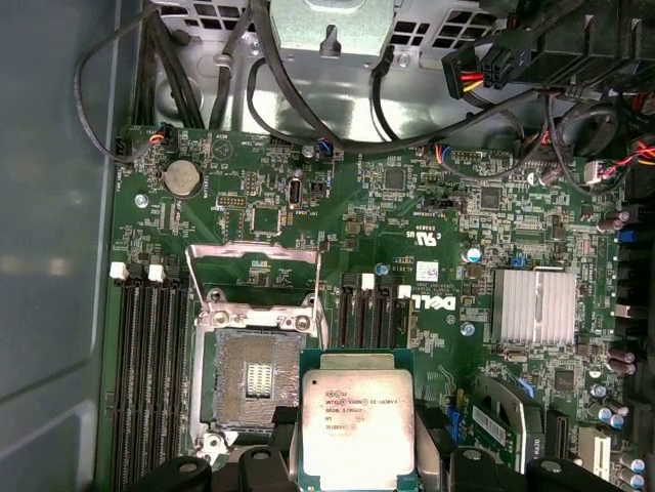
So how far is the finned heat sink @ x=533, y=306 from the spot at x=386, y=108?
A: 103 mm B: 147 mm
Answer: B
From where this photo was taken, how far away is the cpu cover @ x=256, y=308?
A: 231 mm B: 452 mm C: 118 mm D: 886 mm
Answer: A
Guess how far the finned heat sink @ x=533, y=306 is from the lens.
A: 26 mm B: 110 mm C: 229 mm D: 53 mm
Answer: C
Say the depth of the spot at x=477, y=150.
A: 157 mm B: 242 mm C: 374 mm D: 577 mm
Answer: B
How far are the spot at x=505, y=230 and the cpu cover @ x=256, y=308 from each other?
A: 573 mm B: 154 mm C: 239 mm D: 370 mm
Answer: B
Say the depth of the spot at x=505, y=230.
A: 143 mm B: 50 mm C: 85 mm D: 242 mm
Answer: D
